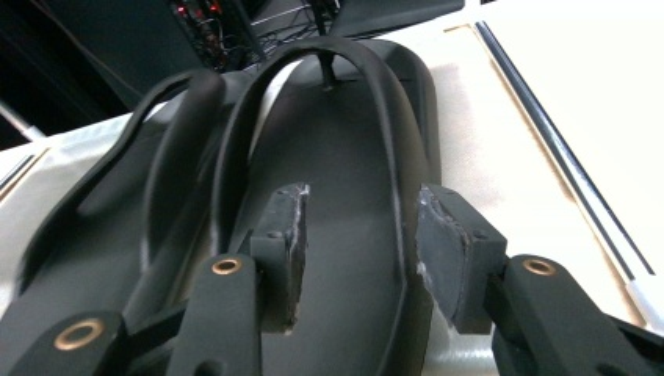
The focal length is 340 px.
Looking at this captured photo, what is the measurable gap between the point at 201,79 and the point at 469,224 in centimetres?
20.6

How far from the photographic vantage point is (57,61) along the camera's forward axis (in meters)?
1.262

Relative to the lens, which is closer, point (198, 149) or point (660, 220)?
point (660, 220)

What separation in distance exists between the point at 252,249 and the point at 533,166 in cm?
15.4

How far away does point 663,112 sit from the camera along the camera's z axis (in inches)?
6.65

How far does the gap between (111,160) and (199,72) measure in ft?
0.266

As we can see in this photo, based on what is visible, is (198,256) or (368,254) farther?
(198,256)

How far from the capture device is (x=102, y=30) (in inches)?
51.94

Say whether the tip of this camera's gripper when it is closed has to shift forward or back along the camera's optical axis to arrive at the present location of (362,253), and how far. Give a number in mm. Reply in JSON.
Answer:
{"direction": "forward", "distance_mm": 19}

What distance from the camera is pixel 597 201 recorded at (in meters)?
0.144

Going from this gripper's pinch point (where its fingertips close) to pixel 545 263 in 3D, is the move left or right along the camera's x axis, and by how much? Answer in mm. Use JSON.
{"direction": "right", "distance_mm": 34}

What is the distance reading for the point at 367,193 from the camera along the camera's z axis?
156mm

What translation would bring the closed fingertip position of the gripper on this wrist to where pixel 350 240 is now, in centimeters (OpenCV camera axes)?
(-0.1, 1.5, 2.5)

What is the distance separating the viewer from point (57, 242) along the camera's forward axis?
0.193 metres

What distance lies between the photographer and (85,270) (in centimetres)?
17.2

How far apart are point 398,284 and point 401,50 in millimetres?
185

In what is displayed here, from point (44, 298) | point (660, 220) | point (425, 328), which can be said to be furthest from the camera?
point (44, 298)

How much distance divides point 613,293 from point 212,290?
5.42 inches

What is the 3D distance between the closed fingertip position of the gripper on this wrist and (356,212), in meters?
0.037

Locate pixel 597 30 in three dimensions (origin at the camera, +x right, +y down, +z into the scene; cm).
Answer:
(17.7, -10.5, 22.5)

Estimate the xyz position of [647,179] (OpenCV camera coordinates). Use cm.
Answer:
(13.9, -0.4, 14.9)

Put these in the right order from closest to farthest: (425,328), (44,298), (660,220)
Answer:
(425,328), (660,220), (44,298)

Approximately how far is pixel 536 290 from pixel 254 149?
16.7 cm

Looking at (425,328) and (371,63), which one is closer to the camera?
(425,328)

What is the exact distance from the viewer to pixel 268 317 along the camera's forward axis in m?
0.076

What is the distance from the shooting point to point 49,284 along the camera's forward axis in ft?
0.565

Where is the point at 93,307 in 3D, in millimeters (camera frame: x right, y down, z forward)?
(-108, 54, 152)
